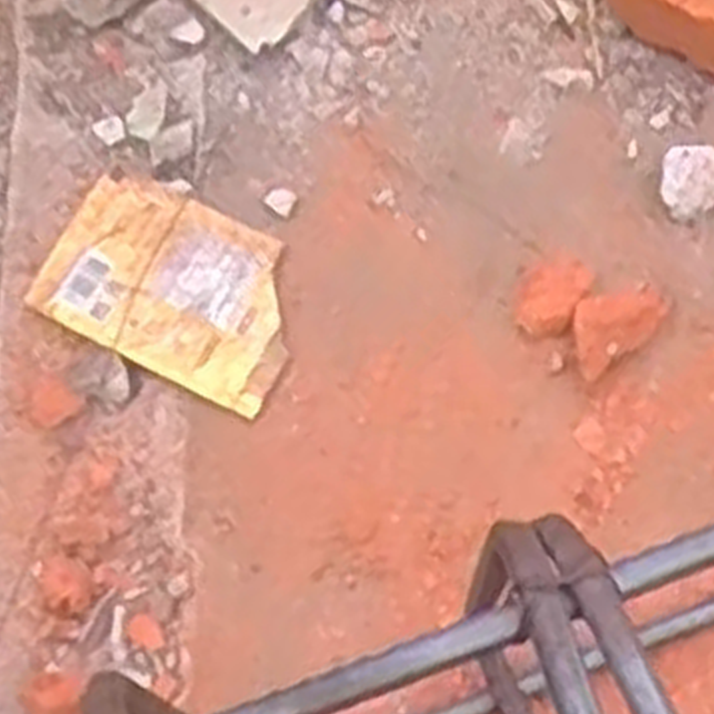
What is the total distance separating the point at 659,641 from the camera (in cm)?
52.3

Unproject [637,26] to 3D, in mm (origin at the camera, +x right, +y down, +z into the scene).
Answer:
(121, -142, 607)

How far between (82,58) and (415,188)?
6.05 inches

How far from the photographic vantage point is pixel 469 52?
614mm

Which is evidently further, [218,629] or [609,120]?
[609,120]

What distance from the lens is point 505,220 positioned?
589mm

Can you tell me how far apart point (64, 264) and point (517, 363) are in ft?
0.611

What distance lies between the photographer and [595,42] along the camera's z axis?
0.609 metres

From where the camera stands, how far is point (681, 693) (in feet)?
1.714

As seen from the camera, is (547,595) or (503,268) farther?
(503,268)

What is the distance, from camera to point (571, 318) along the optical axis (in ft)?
1.851

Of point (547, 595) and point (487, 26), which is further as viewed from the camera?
point (487, 26)

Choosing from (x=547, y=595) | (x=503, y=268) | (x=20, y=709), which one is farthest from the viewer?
(x=503, y=268)

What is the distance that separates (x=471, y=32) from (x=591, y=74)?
5.5 centimetres

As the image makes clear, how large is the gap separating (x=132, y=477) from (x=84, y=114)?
15.9cm

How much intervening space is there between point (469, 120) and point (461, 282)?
0.244ft

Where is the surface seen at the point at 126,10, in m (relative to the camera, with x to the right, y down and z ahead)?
(-0.097, -0.147, 0.615)

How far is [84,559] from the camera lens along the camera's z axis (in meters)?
0.550

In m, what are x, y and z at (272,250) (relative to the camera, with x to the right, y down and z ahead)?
(-0.034, -0.044, 0.588)

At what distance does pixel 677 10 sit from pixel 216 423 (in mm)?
250

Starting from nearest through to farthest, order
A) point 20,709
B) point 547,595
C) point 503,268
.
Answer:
1. point 547,595
2. point 20,709
3. point 503,268

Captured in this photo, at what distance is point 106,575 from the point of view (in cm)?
55.0

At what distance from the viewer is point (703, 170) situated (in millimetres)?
576
